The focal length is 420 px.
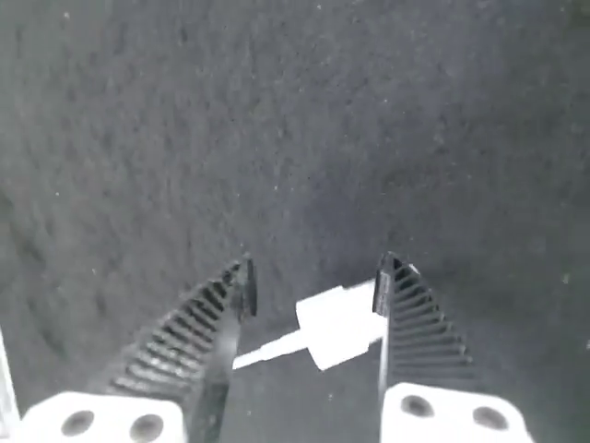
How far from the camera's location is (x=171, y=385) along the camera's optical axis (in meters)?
0.083

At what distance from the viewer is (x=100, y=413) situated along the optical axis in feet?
0.241

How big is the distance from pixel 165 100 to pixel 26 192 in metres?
0.070

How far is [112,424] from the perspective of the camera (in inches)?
2.86

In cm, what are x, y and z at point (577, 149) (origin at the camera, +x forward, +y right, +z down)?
(13.1, 9.0, -2.1)

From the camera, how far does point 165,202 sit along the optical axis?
15.8cm

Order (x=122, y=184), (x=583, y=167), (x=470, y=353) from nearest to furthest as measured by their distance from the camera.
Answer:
(x=470, y=353) < (x=583, y=167) < (x=122, y=184)

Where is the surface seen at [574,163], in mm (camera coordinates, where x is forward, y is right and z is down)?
(131, 89, -16)

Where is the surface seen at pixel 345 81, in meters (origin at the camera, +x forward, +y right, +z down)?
(0.144, 0.019, -0.046)

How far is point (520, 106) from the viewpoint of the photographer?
134mm

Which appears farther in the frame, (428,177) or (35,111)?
(35,111)

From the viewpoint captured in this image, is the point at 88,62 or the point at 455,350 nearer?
the point at 455,350

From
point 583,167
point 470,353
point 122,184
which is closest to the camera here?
point 470,353

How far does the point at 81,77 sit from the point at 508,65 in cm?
15.4

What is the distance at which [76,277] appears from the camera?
166 mm

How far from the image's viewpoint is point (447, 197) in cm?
13.8

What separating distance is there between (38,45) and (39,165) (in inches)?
1.89

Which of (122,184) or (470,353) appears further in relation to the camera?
(122,184)

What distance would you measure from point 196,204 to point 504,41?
0.384ft

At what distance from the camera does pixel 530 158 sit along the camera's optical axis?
0.134 metres

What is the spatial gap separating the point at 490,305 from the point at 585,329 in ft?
0.095

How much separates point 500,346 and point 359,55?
0.351ft

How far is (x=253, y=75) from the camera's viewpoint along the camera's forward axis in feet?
0.493
